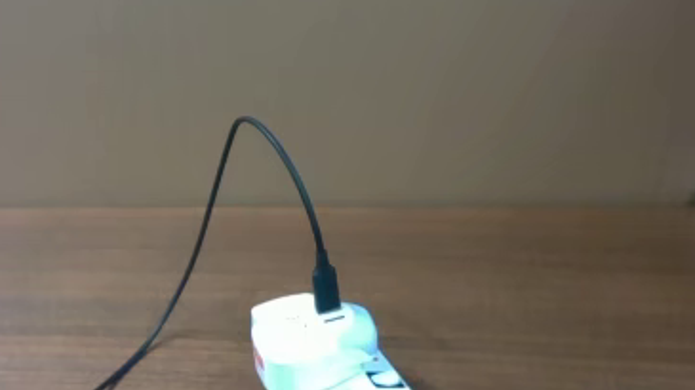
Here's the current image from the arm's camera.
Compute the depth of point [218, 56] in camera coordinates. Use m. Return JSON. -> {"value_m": 0.597}
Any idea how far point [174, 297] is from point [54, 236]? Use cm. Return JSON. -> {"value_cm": 20.3}
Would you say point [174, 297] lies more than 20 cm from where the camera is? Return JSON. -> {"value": true}
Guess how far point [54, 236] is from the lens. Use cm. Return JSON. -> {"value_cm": 59.5}
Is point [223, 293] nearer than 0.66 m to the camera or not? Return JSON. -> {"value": true}
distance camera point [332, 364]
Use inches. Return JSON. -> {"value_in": 13.3}
